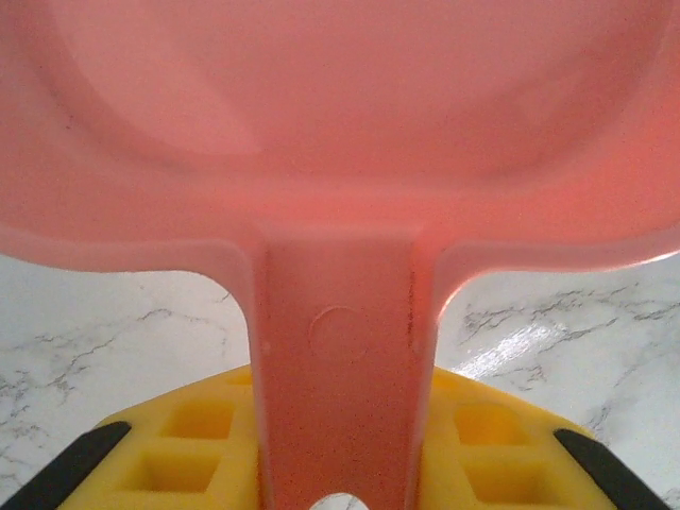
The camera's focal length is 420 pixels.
Is pixel (328, 309) in excess of 2 cm from the lens? Answer yes or no.
Yes.
How far does the camera sit from the handle @ (340, 352) in cm? Round it.
6 cm.
Say the depth of pixel (577, 414). Give it in cm. Round it.
24 cm.
